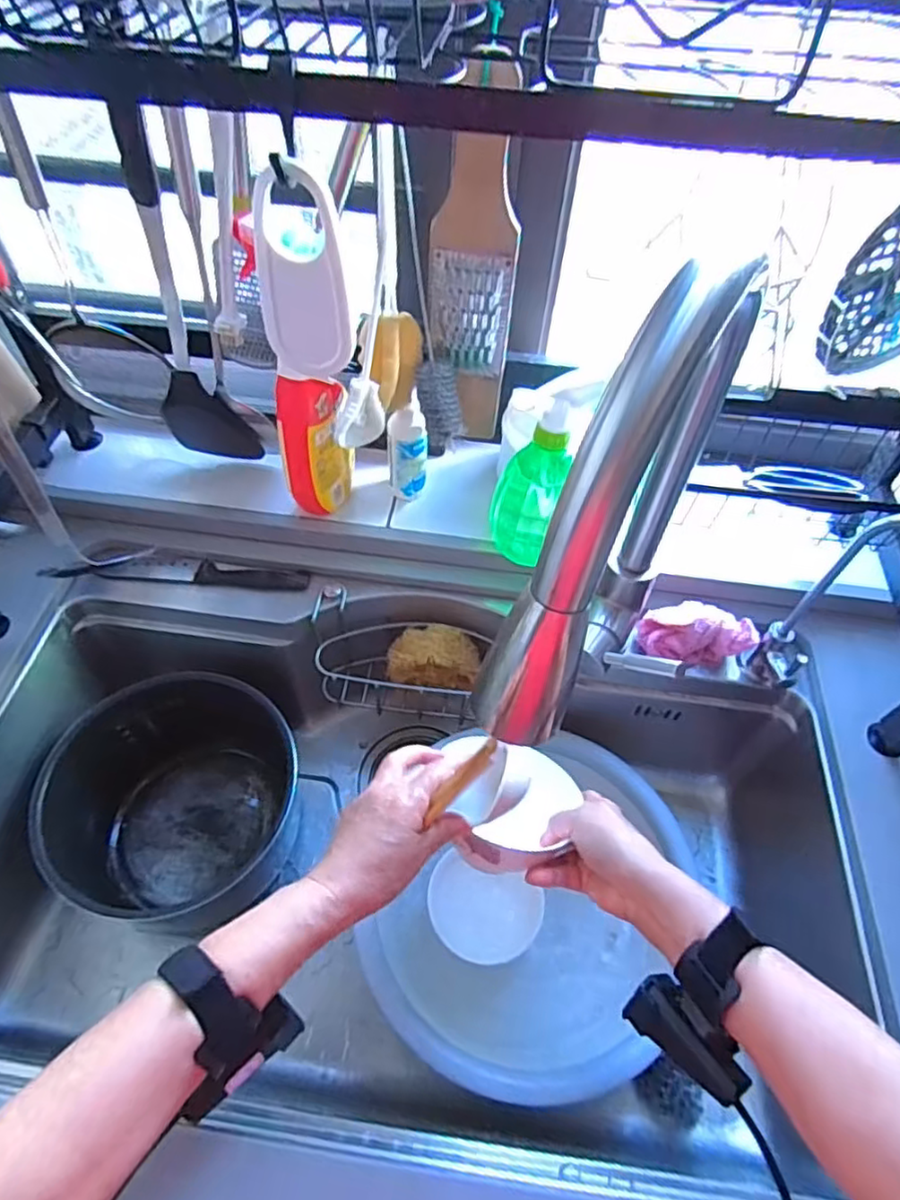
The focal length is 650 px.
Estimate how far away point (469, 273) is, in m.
0.518
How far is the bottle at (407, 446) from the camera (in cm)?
66.0
